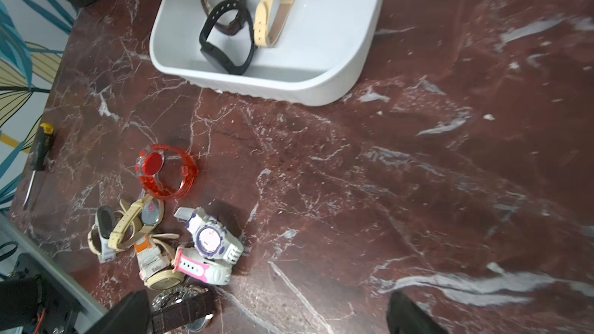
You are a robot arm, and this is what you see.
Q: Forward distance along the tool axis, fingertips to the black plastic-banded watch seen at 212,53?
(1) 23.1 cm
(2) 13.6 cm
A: (1) 23.1 cm
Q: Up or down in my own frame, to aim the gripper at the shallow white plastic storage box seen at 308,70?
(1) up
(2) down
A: (1) up
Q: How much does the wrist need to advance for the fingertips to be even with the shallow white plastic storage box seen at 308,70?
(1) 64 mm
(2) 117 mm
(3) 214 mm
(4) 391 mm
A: (3) 214 mm
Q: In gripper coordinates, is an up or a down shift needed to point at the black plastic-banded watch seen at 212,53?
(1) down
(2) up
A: (2) up
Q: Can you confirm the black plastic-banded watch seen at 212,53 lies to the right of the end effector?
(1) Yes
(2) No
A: (2) No
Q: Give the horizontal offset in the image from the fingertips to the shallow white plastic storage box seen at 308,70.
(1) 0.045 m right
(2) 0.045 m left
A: (1) 0.045 m right
